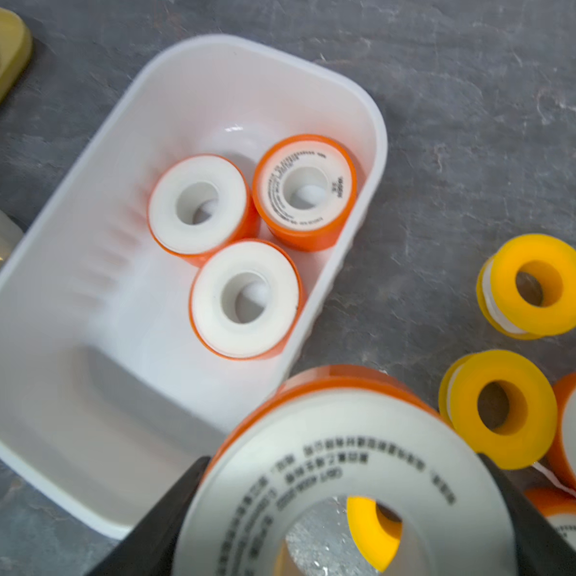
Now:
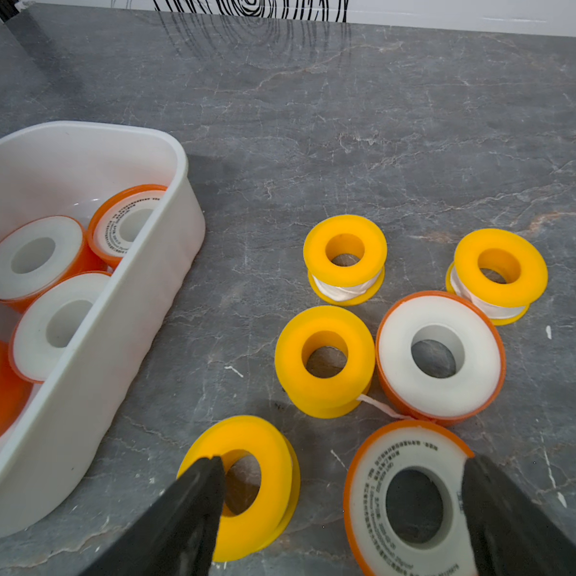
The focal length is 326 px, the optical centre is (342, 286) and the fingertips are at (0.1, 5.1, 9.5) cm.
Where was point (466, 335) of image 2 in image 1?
out of view
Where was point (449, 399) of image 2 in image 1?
out of view
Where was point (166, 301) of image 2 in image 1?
[331, 288]
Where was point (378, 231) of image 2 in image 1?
out of view
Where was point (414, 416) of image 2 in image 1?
out of view
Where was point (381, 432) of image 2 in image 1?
[552, 511]
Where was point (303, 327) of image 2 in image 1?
[482, 370]
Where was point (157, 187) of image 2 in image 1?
[323, 139]
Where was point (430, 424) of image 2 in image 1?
out of view
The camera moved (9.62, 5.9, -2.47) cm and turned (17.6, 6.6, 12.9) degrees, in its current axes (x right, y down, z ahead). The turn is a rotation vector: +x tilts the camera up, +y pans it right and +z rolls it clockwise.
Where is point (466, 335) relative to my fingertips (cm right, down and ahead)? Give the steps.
In image 1: out of view, so can't triangulate
Estimated depth ≈ 19.3 cm
Right of the camera ≈ 7.4 cm
Down from the camera ≈ 2.7 cm
Offset = (right, down, depth) - fingertips = (7.4, 2.7, 19.3) - (0.1, 5.1, 9.5) = (7.3, -2.4, 9.8) cm
Between the fingers? no
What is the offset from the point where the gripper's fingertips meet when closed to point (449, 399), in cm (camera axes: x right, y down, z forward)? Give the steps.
In image 1: out of view, so can't triangulate
Estimated depth ≈ 17.6 cm
Right of the camera ≈ 5.8 cm
Down from the camera ≈ 5.7 cm
Offset = (right, down, depth) - fingertips = (5.8, 5.7, 17.6) - (0.1, 5.1, 9.5) = (5.7, 0.6, 8.1) cm
Between the fingers? no
